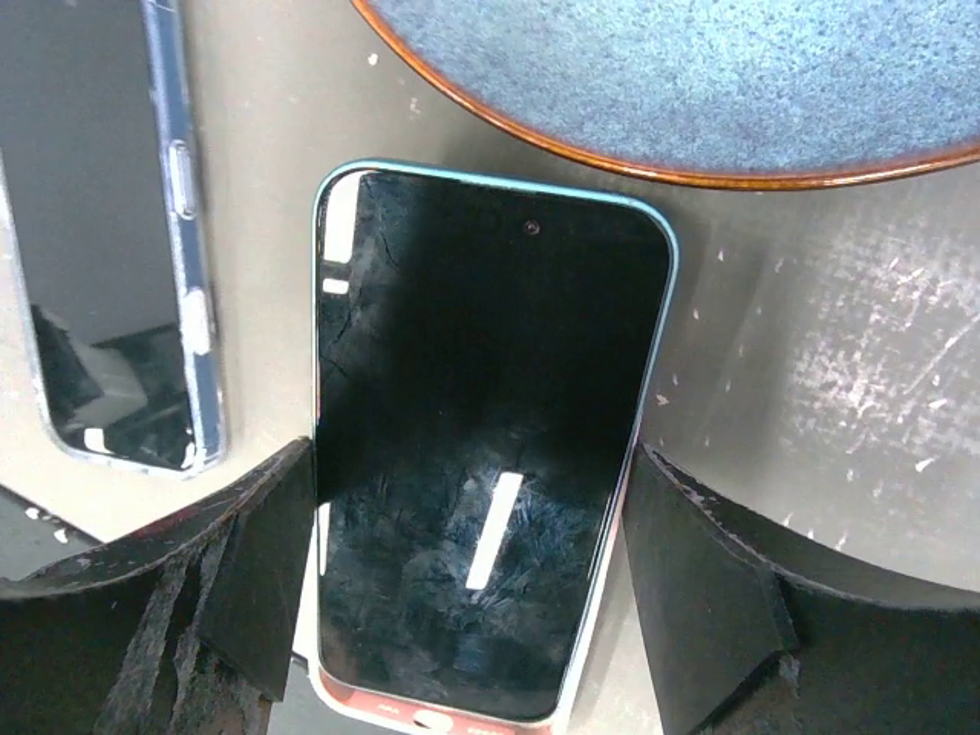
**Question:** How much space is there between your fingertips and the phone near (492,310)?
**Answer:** 0.043 m

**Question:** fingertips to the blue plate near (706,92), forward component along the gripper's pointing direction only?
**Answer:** 0.028 m

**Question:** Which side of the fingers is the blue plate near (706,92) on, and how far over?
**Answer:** 0.043 m to the right

